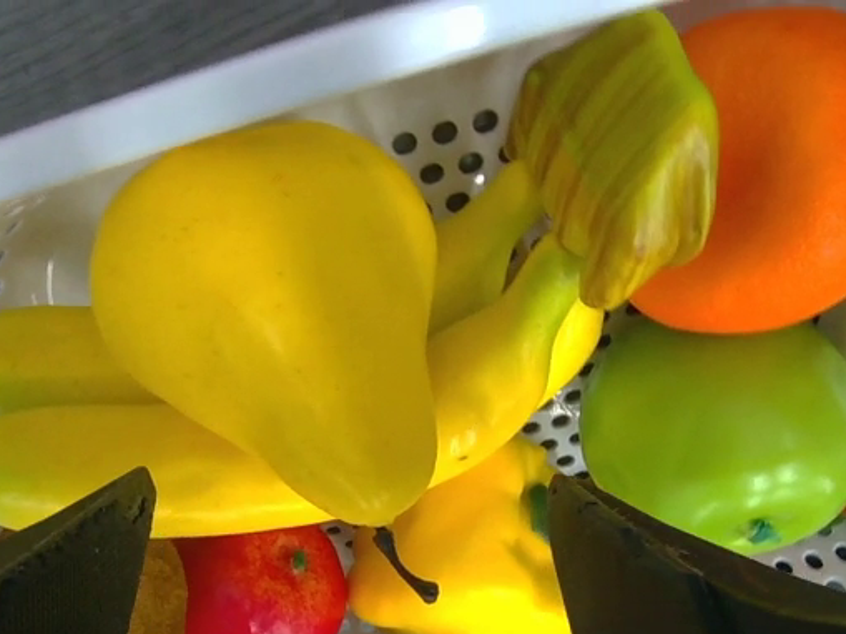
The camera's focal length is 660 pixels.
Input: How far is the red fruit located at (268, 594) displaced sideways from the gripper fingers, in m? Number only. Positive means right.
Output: -0.031
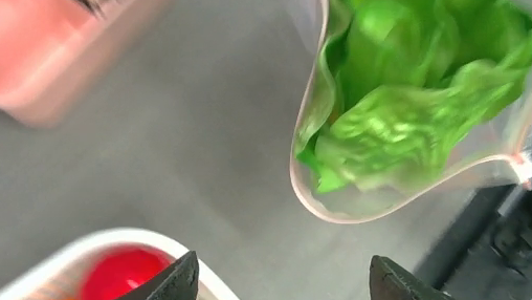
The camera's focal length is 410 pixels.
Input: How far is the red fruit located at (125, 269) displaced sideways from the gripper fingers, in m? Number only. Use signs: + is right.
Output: -0.125
